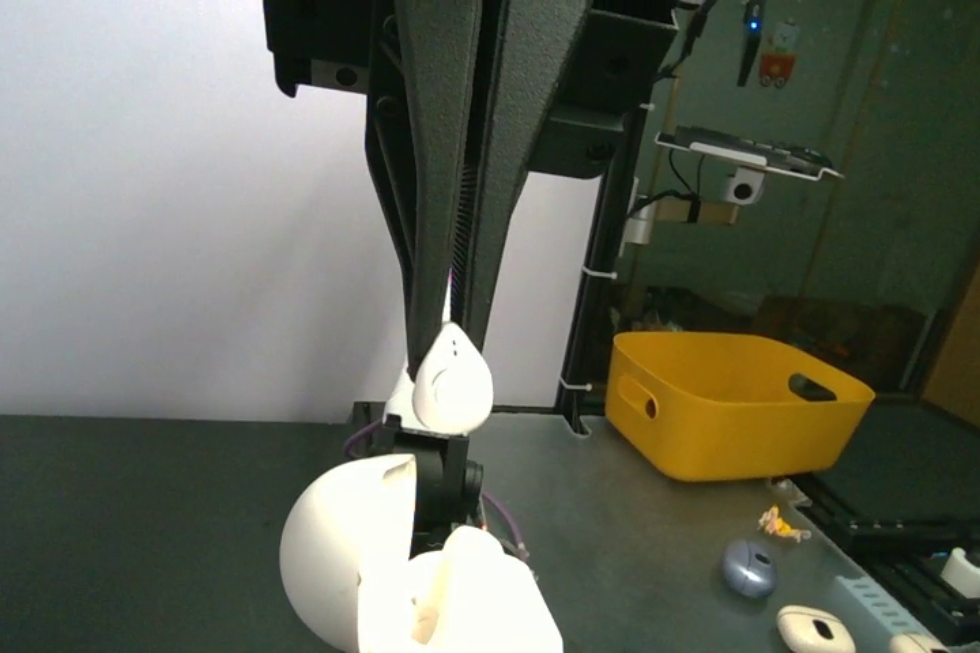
[request] Say the depth of the yellow bin at x=731, y=407. (Unit: mm)
[reply] approximately 652 mm
[request] 600 mm: is the yellow bin at x=731, y=407 wider than that?
[reply] no
